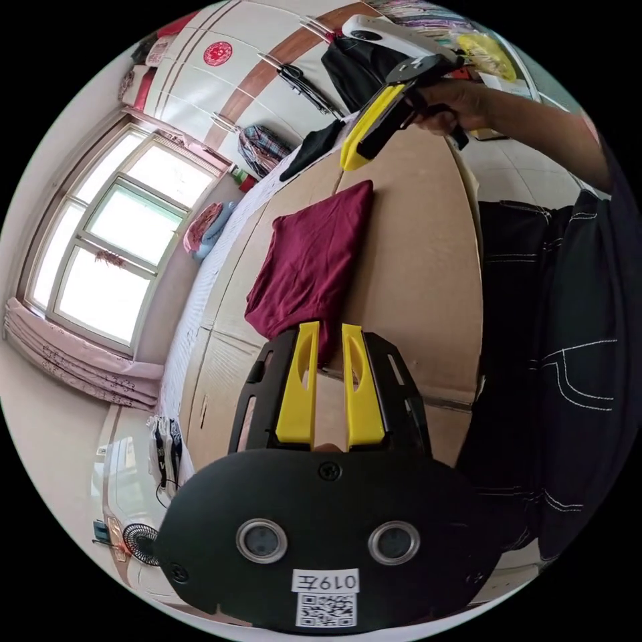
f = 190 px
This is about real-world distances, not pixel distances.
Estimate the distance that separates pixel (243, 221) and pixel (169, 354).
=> Somewhere around 176.5 centimetres.
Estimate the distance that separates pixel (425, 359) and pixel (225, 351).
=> Somewhere around 52.6 centimetres.
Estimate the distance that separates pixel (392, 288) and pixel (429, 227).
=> Somewhere around 10.5 centimetres.
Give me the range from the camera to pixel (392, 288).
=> Around 22.4 centimetres.
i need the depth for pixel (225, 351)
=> Looks like 51.5 centimetres.
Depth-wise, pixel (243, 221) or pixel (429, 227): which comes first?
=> Looks like pixel (429, 227).
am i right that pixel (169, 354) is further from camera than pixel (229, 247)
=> Yes
